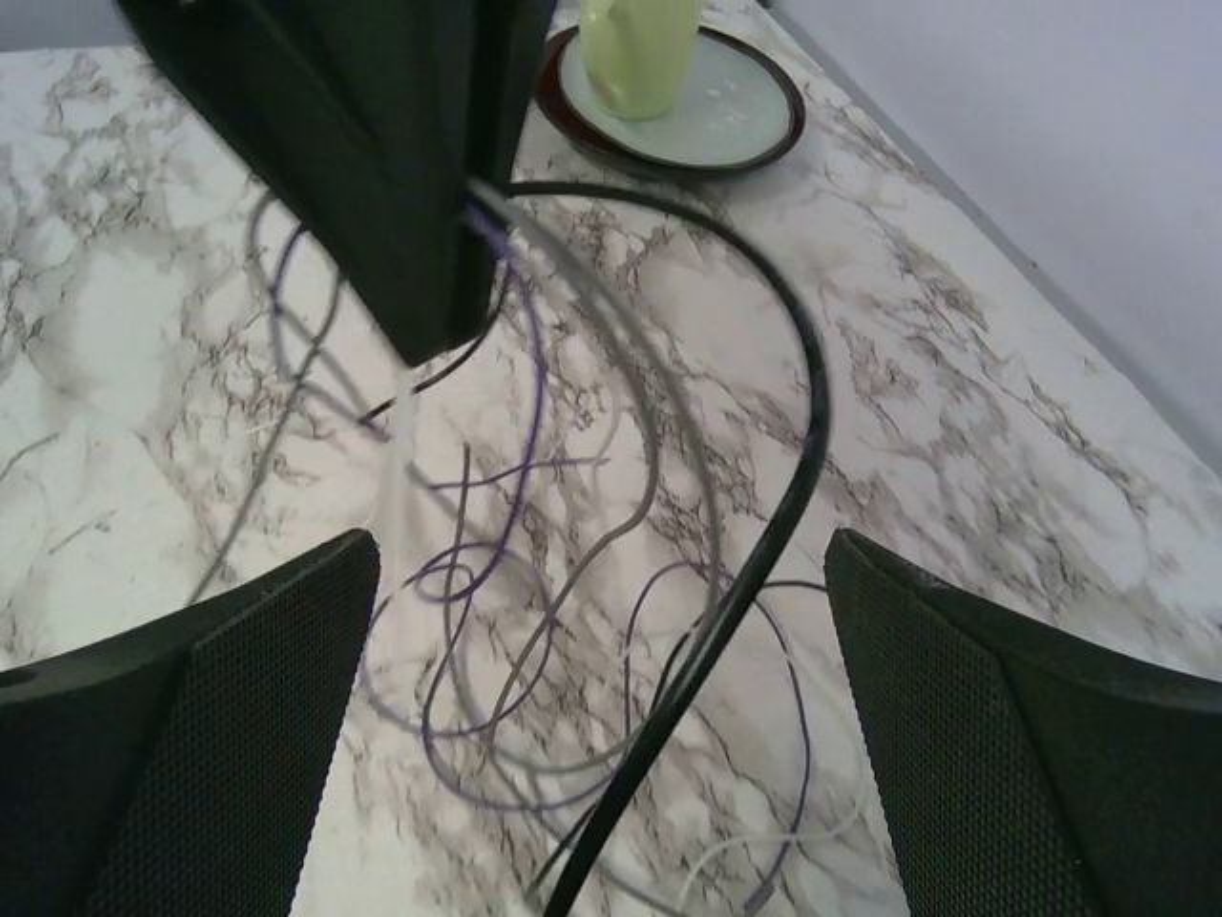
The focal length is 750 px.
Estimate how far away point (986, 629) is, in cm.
9.5
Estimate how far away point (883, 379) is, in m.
0.45
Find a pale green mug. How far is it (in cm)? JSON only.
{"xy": [638, 42], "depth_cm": 47.0}
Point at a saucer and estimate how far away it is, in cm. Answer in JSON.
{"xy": [736, 119], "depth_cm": 54.5}
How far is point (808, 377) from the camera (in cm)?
43.8
